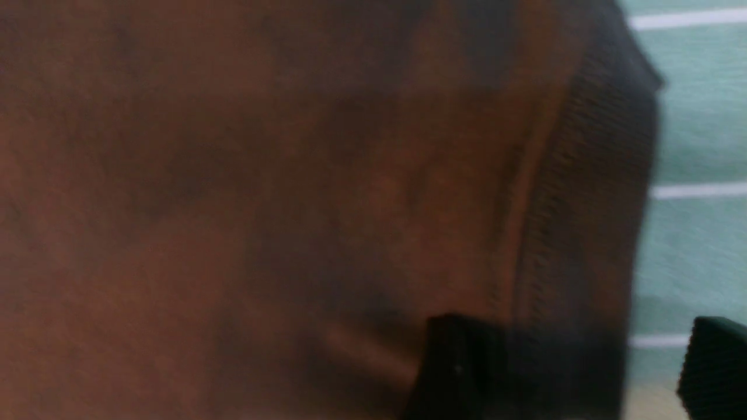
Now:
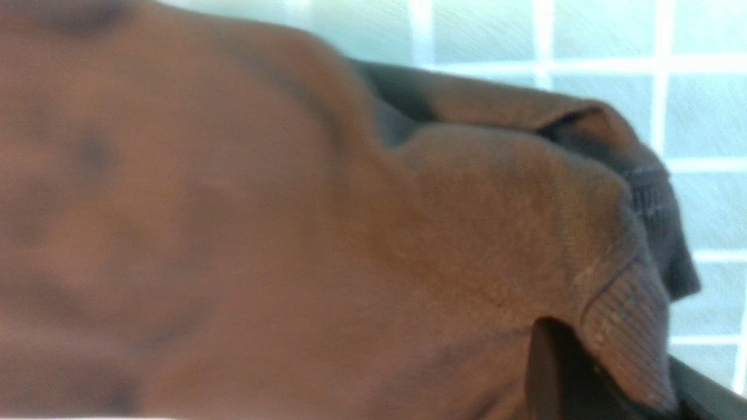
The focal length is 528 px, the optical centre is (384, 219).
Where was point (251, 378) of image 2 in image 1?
out of view
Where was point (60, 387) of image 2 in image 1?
out of view
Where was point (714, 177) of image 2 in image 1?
out of view
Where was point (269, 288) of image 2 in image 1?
out of view
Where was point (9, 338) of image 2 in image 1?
out of view
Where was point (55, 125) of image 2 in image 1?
out of view
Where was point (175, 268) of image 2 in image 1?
out of view
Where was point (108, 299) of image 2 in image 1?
out of view
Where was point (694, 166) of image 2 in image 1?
out of view
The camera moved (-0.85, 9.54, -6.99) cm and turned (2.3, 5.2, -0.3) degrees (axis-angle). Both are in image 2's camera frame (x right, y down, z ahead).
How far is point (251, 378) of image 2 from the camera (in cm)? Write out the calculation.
Match in image 1: out of view, so can't triangulate
Depth ≈ 21.0 cm
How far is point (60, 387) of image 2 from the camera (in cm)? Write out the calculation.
Match in image 1: out of view, so can't triangulate
Depth ≈ 22.0 cm
